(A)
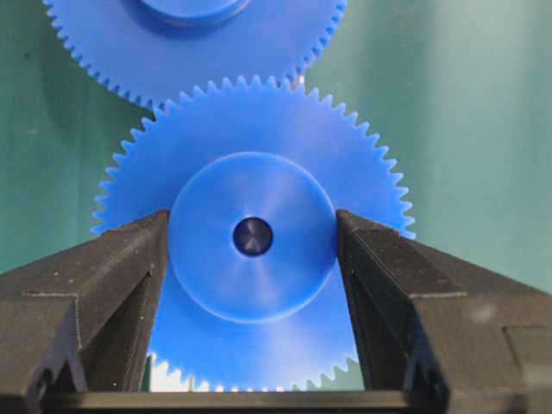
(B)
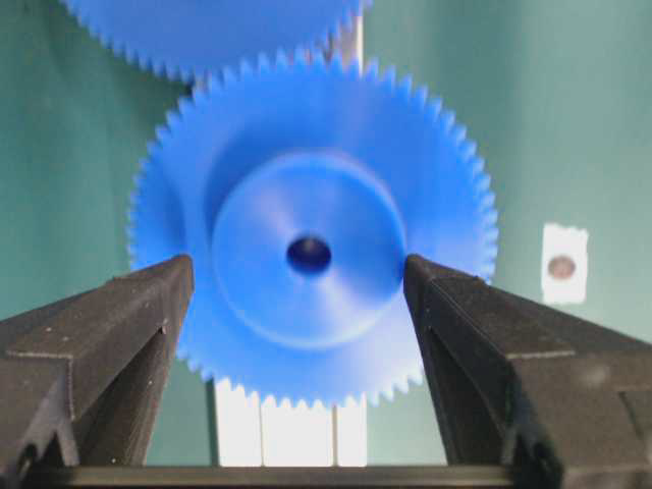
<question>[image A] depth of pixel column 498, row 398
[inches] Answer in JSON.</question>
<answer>{"estimate_in": 2.9}</answer>
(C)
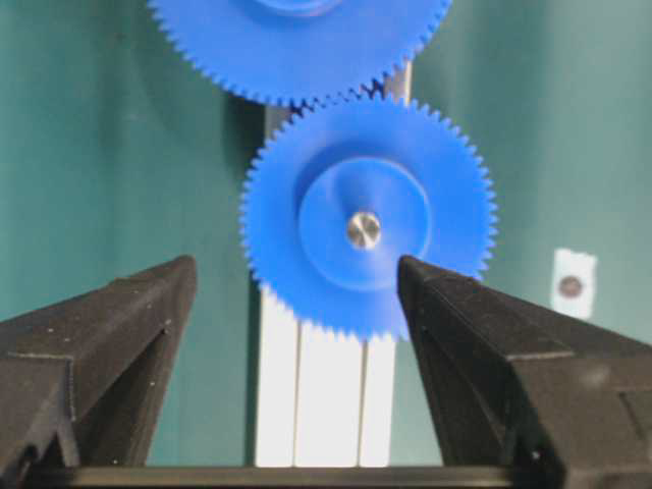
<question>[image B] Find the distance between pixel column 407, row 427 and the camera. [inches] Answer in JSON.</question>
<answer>{"estimate_in": 10.3}</answer>
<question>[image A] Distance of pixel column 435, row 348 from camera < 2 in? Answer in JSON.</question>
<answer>{"estimate": false}</answer>
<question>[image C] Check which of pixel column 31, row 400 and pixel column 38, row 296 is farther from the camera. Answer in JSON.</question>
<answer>{"estimate": "pixel column 38, row 296"}</answer>
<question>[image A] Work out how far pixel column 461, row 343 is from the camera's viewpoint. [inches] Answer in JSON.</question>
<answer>{"estimate_in": 3.4}</answer>
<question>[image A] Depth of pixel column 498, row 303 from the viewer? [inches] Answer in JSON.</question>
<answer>{"estimate_in": 3.6}</answer>
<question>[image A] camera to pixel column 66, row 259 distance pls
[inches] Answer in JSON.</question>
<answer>{"estimate_in": 4.7}</answer>
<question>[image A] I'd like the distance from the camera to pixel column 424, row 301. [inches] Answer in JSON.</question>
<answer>{"estimate_in": 3.7}</answer>
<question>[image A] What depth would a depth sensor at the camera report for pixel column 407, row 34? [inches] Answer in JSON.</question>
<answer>{"estimate_in": 9.8}</answer>
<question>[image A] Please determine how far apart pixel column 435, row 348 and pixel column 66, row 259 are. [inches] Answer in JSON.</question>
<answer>{"estimate_in": 3.1}</answer>
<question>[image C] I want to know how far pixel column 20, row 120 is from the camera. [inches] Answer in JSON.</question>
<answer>{"estimate_in": 10.6}</answer>
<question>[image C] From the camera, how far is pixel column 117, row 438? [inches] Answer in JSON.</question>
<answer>{"estimate_in": 5.0}</answer>
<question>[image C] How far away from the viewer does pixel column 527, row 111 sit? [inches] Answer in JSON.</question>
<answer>{"estimate_in": 11.5}</answer>
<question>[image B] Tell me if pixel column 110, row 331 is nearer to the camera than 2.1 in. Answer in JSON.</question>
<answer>{"estimate": false}</answer>
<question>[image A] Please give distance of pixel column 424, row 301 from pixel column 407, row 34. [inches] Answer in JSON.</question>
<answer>{"estimate_in": 7.3}</answer>
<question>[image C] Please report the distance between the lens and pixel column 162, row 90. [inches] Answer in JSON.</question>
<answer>{"estimate_in": 11.4}</answer>
